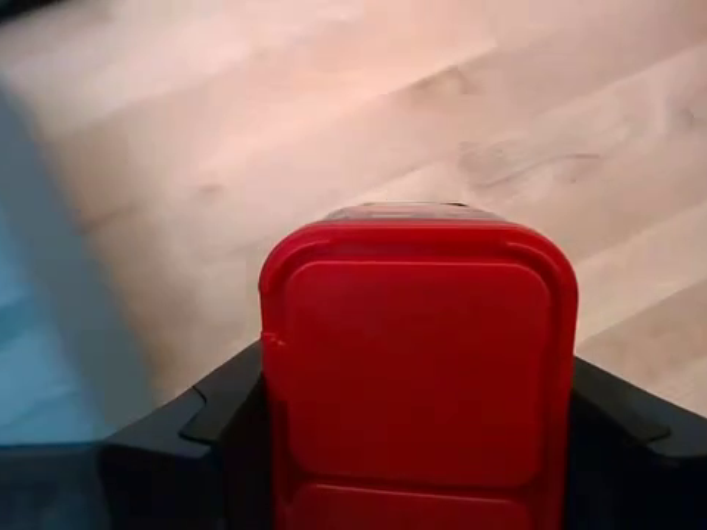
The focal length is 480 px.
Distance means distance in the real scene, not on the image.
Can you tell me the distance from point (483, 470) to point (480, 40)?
0.943ft

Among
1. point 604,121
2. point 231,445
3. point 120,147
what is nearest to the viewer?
point 231,445

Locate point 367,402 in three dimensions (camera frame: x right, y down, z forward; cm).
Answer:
(0.2, 2.2, 7.4)

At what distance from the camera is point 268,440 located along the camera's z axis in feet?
0.26

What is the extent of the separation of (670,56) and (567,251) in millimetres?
147

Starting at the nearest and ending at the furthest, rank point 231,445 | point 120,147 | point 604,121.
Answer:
point 231,445 → point 120,147 → point 604,121

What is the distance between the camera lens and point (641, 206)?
0.32 meters

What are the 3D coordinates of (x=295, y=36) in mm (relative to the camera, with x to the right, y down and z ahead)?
(-35, -135, 281)

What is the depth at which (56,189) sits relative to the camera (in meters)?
0.26

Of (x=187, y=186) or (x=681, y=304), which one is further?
(x=681, y=304)

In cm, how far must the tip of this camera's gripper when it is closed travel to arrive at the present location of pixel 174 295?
20.0

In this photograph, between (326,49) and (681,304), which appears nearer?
(326,49)

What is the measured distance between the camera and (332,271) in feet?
0.24

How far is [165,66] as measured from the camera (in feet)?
0.89

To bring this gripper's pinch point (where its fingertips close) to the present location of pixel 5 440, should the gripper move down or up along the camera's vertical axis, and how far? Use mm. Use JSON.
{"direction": "down", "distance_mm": 79}

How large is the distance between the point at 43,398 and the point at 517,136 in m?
0.32

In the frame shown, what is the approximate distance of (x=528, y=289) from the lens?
0.07m

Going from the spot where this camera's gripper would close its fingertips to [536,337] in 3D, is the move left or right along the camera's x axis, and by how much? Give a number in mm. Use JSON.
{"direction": "right", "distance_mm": 19}

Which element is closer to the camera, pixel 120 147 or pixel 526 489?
pixel 526 489

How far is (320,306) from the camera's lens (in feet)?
0.24

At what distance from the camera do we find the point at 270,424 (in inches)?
3.11

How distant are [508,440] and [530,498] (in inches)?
0.43

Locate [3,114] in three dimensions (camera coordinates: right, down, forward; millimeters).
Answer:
(-192, -83, 256)

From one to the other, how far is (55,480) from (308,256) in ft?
0.15

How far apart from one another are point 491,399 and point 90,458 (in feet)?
0.18

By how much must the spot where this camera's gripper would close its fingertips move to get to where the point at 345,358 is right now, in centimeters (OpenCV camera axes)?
(-0.9, -0.6, -3.6)

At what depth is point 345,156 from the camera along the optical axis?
287mm
